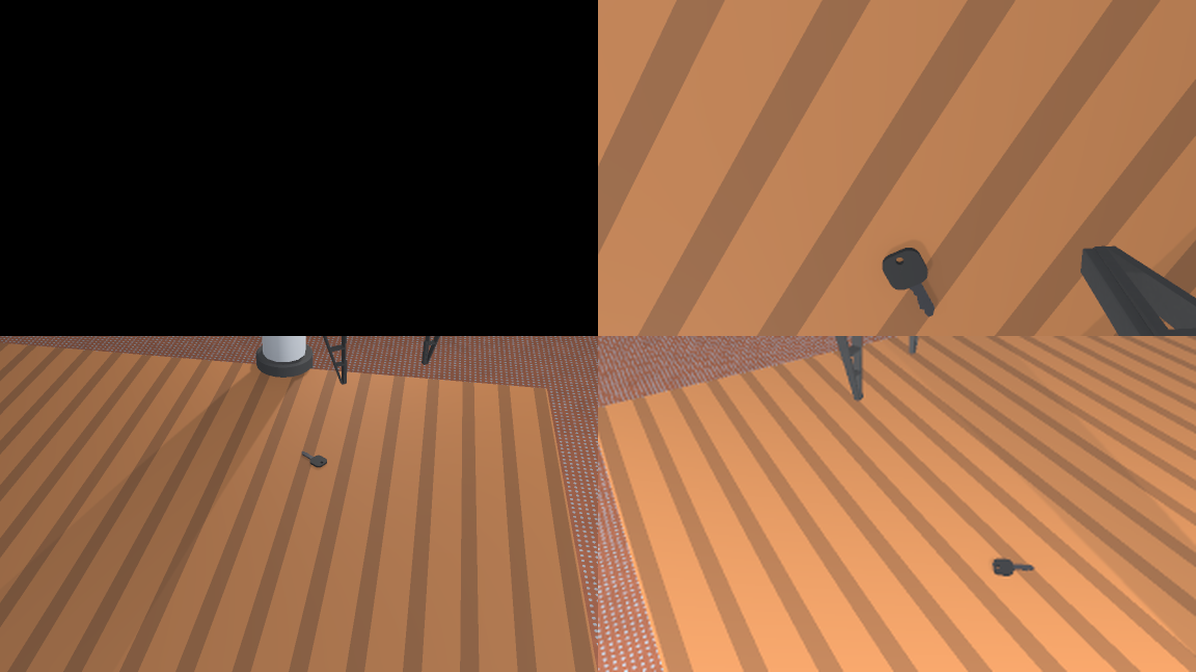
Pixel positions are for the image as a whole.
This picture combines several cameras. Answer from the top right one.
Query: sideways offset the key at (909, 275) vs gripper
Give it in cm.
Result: Around 3.2 cm right.
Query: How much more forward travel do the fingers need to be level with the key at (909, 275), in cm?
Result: Something like 18.1 cm.
